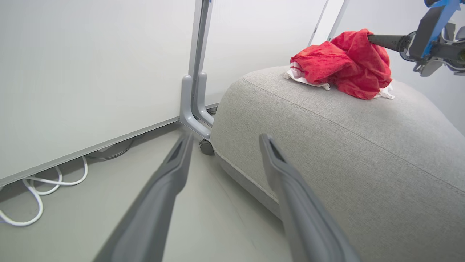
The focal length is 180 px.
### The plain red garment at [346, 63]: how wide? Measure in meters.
My estimate is 0.16 m.

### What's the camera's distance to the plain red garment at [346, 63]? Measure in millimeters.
That's 338 mm.

